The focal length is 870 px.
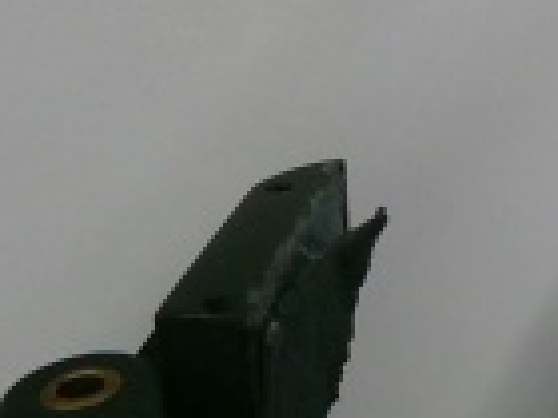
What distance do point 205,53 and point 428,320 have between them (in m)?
0.086

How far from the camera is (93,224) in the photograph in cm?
19.6

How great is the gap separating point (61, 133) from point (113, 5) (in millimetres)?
37

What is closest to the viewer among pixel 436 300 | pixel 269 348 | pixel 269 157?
pixel 269 348

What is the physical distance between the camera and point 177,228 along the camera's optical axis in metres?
0.192

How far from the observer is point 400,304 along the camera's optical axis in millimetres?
174

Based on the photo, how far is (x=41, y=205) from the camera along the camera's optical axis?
0.658ft

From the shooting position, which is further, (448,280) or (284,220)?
(448,280)

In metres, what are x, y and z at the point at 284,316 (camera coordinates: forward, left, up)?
(0.076, -0.001, -0.009)

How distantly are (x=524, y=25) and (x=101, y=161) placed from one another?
0.101 metres

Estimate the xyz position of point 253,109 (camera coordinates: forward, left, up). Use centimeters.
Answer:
(20.3, 0.5, 2.3)

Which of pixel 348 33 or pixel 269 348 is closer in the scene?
pixel 269 348

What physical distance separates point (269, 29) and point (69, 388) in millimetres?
151

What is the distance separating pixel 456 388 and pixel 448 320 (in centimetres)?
1.4

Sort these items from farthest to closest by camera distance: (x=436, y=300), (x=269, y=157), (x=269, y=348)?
(x=269, y=157) > (x=436, y=300) > (x=269, y=348)

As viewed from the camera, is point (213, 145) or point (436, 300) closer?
point (436, 300)

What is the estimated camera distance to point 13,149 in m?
0.209

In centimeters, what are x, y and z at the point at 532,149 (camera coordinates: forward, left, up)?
(18.5, -5.6, 1.3)

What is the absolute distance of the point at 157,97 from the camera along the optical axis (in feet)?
0.687

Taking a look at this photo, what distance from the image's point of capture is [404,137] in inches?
7.58

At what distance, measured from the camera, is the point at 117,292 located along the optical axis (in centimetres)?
18.7

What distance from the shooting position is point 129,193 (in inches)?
7.80
